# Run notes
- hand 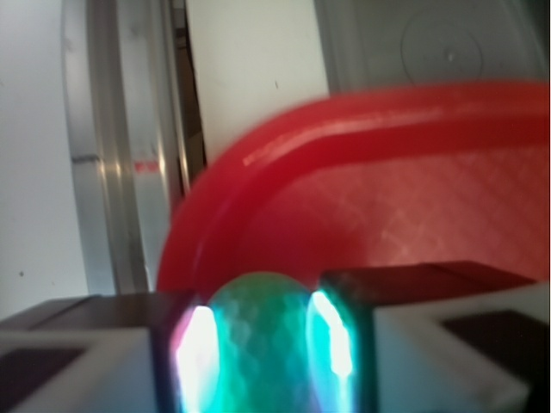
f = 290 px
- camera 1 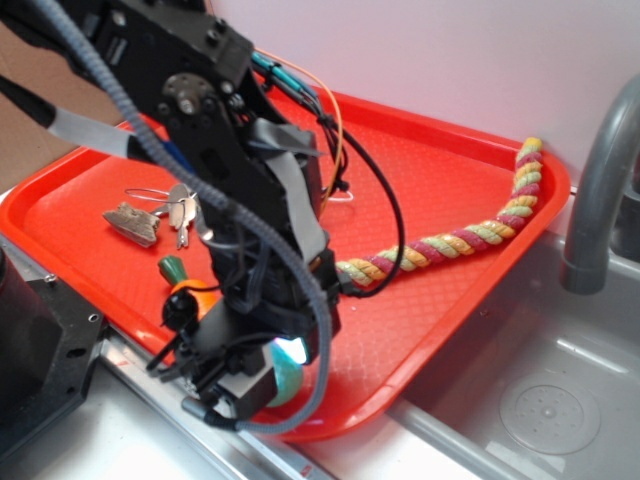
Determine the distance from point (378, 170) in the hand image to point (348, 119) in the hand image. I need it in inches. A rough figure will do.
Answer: About 1 in
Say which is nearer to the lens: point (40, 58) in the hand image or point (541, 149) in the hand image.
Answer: Point (541, 149) in the hand image
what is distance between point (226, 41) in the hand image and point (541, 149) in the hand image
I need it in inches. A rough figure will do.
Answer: About 4 in
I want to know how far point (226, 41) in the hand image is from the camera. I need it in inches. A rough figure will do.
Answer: About 4 in
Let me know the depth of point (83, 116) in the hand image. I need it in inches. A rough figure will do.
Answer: About 3 in
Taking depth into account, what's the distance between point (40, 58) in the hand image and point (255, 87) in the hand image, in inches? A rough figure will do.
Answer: About 4 in
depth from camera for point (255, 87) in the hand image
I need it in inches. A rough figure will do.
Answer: About 4 in
